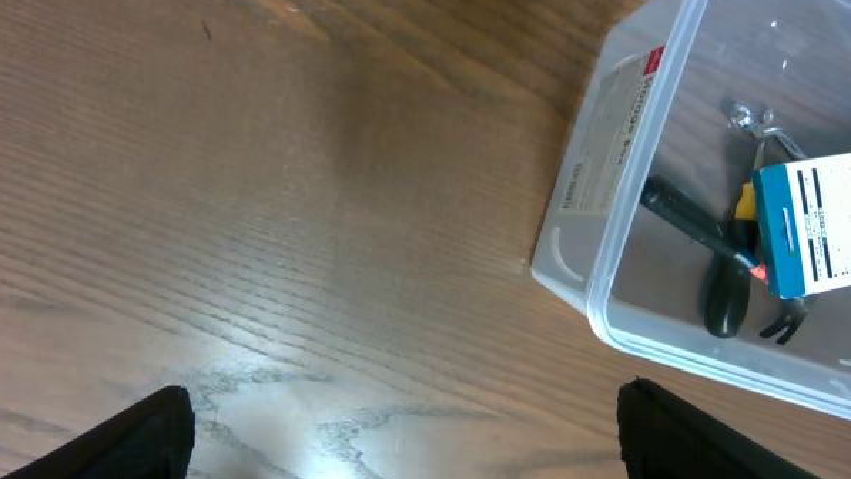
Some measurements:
Checking alignment with the container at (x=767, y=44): does the arm go left or right?

Right.

How far does the container lie from the point of view of this shot? No need to be exact.

30cm.

Looking at this wrist-camera photo, should the end effector go up or down to be pointed right at the container?

Up.

